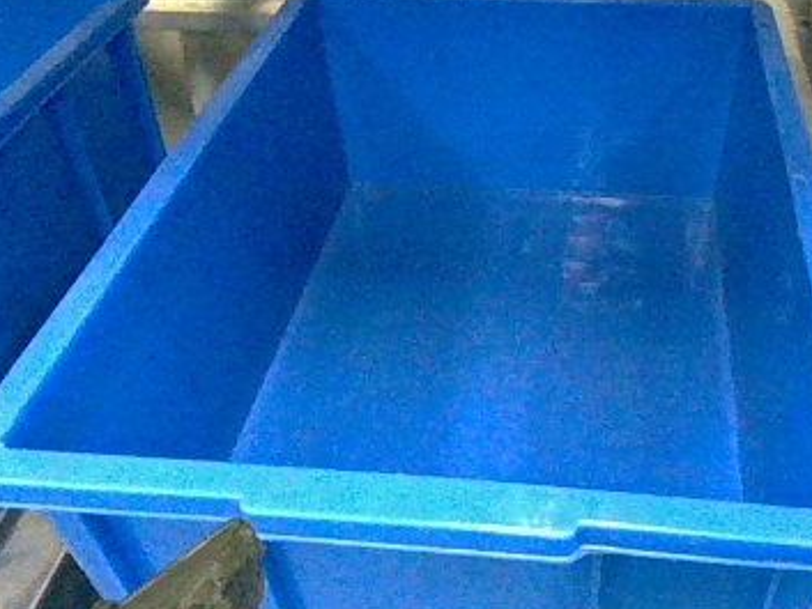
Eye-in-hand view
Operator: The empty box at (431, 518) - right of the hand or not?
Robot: no
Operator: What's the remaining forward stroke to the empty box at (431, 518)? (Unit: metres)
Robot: 0.16
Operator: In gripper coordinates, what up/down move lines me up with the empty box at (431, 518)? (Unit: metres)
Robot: down: 0.14
